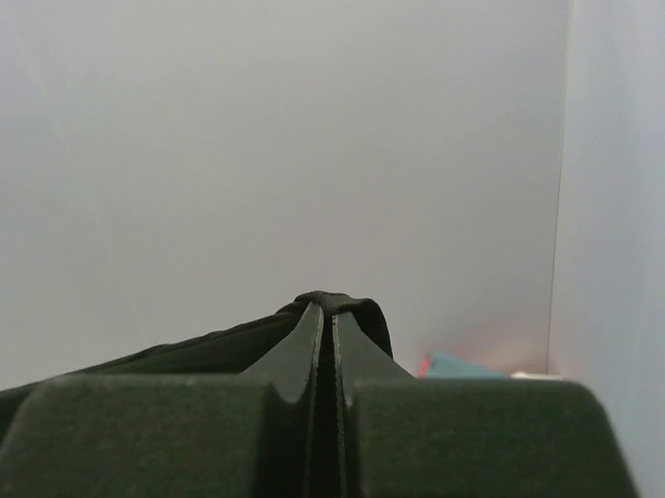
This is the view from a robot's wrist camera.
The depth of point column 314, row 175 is 68.3 cm.
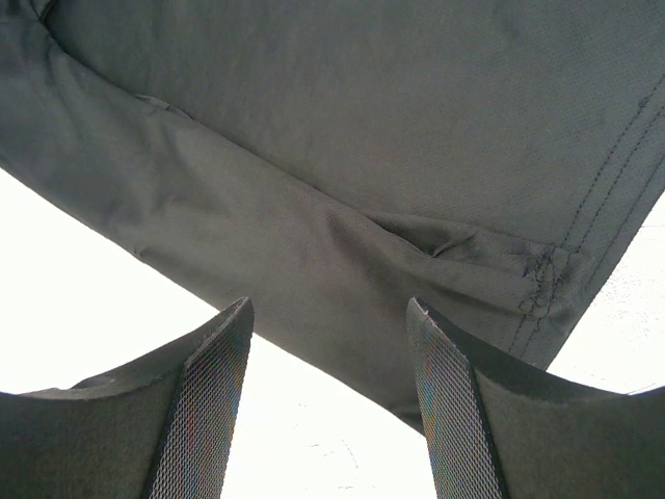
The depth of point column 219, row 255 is 24.7 cm.
